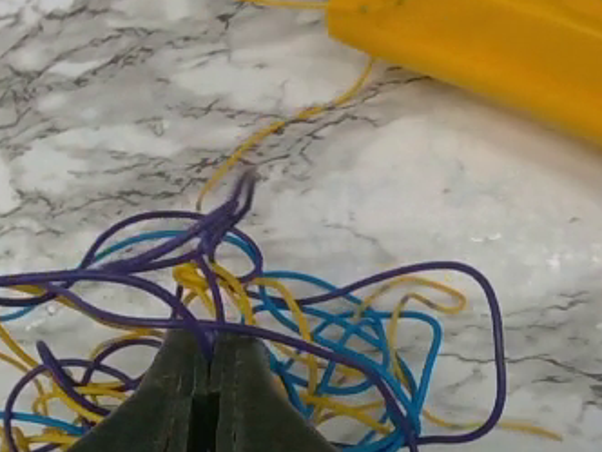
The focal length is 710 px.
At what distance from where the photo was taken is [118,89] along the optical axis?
24.2cm

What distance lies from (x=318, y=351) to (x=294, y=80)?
0.09 m

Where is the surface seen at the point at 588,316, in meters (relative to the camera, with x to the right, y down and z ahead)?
(0.082, 0.026, 0.209)

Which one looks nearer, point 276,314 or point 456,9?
point 456,9

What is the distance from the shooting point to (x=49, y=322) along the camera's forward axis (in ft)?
0.76

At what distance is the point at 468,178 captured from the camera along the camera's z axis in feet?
0.72

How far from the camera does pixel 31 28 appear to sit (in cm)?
25.1

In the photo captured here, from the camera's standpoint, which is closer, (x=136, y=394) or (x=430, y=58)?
(x=136, y=394)

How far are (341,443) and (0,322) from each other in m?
0.12

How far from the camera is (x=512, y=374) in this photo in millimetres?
209

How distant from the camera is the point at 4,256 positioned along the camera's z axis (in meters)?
0.24

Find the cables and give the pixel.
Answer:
[187,253]

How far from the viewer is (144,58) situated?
9.55 inches

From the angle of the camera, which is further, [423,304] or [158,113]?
[158,113]

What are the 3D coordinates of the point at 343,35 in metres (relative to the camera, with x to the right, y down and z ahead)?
(0.012, -0.053, 0.204)

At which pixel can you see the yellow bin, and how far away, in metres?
[532,53], 0.185 metres

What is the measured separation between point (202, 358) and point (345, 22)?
0.378 ft

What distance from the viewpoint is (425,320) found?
0.21 m

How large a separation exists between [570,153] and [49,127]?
0.555ft
